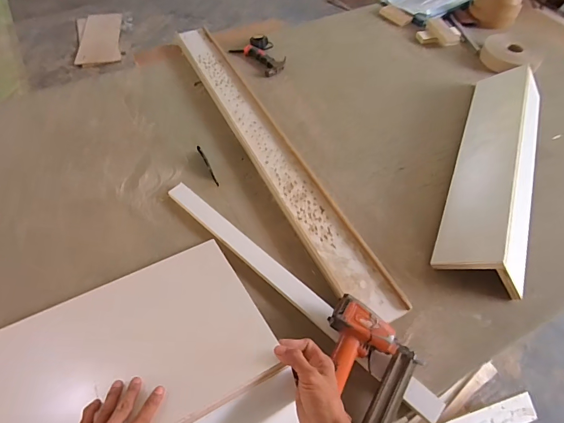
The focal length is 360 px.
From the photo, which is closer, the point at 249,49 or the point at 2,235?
the point at 2,235

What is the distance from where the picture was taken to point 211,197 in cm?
88.3

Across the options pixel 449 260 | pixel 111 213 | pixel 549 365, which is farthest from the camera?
pixel 549 365

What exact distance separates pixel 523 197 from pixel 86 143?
3.786 feet

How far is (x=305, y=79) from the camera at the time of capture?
45.75 inches

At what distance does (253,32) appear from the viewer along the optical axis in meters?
1.324

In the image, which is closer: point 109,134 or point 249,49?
point 109,134

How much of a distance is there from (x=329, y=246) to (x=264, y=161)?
29.9 cm

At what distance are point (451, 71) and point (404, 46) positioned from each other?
0.660 ft

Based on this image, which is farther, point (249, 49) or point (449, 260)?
point (249, 49)

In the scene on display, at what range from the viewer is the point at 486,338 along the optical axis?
0.699 meters

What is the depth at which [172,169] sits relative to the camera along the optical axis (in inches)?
36.71

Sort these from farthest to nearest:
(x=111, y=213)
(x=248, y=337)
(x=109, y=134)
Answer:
1. (x=109, y=134)
2. (x=111, y=213)
3. (x=248, y=337)

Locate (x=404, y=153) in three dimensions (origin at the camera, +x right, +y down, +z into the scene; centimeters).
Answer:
(33.0, -15.8, 96.7)

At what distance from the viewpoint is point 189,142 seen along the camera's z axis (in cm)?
99.4

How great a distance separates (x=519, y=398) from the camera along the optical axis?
124.9 cm

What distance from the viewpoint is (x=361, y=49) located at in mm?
1257

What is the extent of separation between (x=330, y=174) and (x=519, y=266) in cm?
47.5

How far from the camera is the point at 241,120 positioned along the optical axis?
102.9 centimetres

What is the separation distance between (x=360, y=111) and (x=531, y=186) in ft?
1.615

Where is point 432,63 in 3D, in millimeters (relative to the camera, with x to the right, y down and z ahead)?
(515, -504, 1221)

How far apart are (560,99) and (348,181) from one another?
73.0 cm

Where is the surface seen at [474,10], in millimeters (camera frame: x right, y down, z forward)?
(745, -777, 1385)
